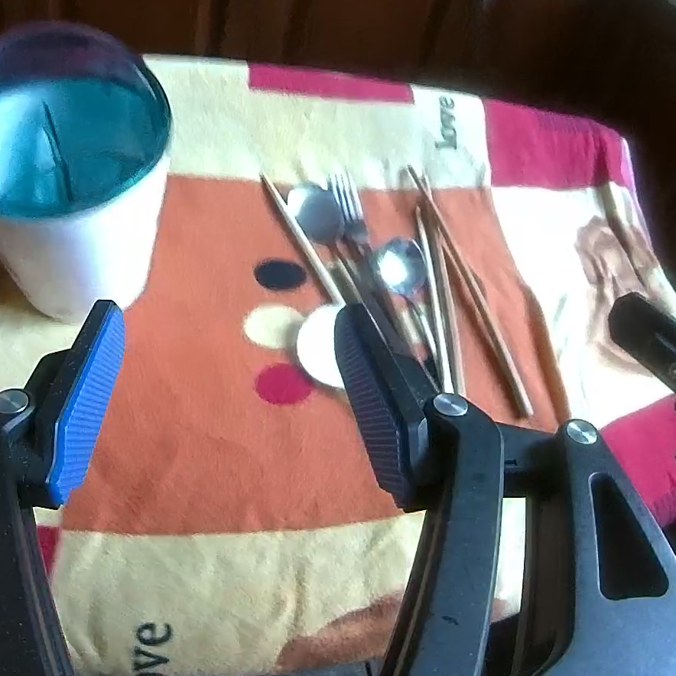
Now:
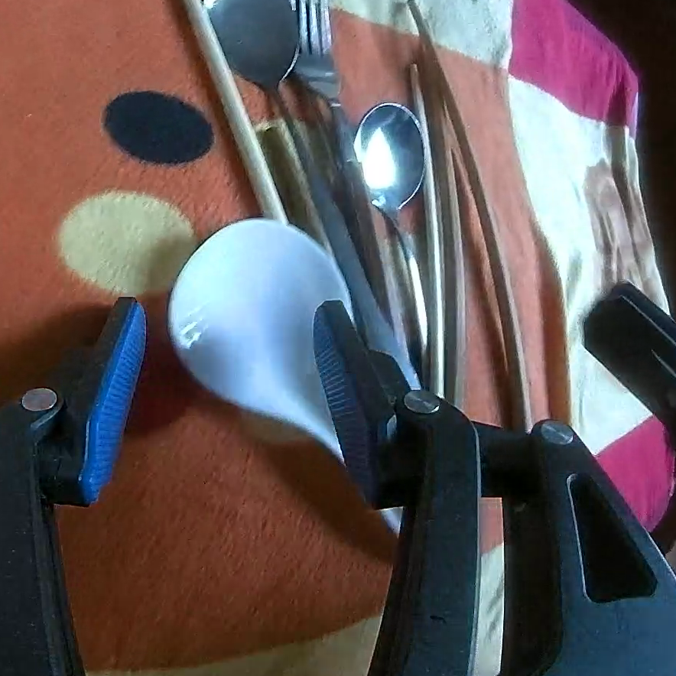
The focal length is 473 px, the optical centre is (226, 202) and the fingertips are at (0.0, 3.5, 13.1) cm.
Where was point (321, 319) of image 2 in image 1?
[348, 323]
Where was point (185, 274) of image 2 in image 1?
[300, 334]
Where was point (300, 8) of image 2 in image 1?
[341, 197]
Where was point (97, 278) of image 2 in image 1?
[265, 343]
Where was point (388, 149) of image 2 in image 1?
[399, 262]
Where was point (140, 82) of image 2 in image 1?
[266, 255]
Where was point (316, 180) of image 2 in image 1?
[362, 287]
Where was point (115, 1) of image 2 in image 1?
[243, 215]
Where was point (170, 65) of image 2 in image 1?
[278, 243]
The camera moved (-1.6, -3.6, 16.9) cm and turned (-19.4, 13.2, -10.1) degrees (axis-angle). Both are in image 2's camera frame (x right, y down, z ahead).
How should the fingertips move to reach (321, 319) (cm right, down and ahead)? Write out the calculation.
In image 1: (348, 323)
Lens distortion: too large to triangulate
Depth ~ 11.1 cm
Right of the camera = (x - centre x) * depth / focal length = (321 - 226) * 11.1 / 473 = 2.2 cm
Down from the camera = (y - centre y) * depth / focal length = (319 - 202) * 11.1 / 473 = 2.7 cm
From the fingertips = (right, down, depth) - fingertips = (2.2, 2.7, 11.1) - (0.0, 3.5, 13.1) = (2.2, -0.8, -2.0) cm
Between the fingers? maybe
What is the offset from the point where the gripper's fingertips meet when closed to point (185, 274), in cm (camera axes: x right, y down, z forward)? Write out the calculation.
In image 1: (300, 334)
Lens distortion: too large to triangulate
Depth ~ 13.0 cm
Right of the camera = (x - centre x) * depth / focal length = (185 - 226) * 13.0 / 473 = -1.1 cm
Down from the camera = (y - centre y) * depth / focal length = (274 - 202) * 13.0 / 473 = 2.0 cm
From the fingertips = (right, down, depth) - fingertips = (-1.1, 2.0, 13.0) - (0.0, 3.5, 13.1) = (-1.1, -1.5, -0.1) cm
Between the fingers? maybe
